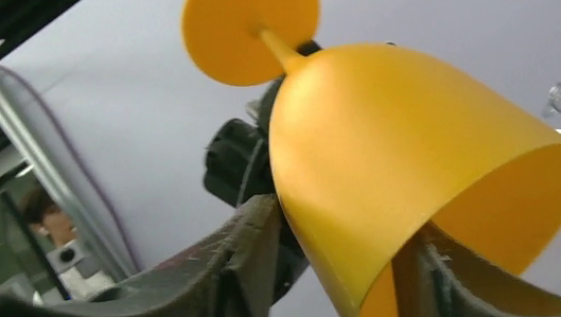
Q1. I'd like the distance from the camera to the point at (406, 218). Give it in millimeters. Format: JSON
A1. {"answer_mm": 109}

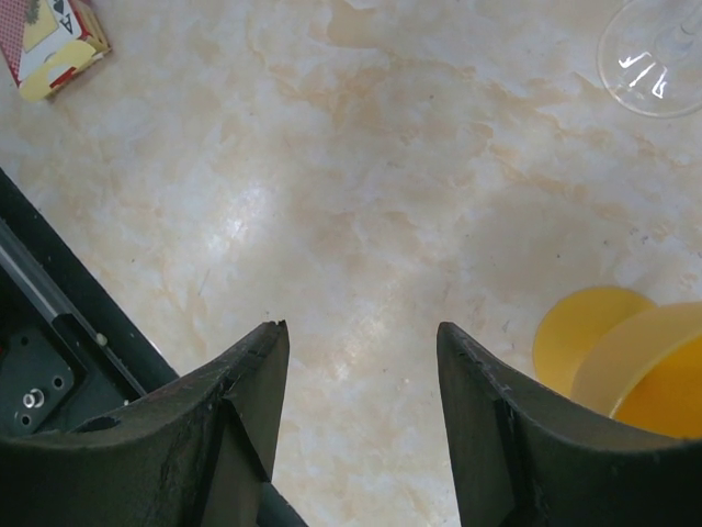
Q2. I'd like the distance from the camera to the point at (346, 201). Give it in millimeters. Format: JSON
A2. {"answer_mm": 292}

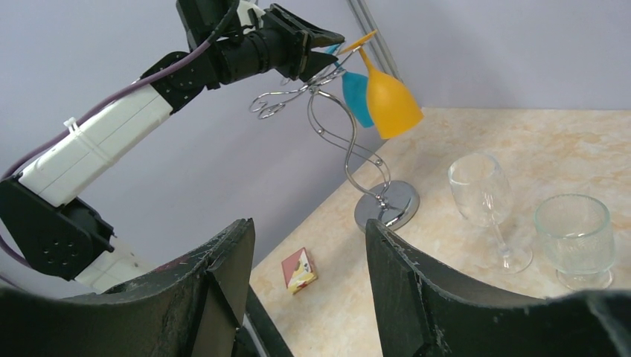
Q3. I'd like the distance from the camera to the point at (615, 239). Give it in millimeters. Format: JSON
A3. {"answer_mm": 416}

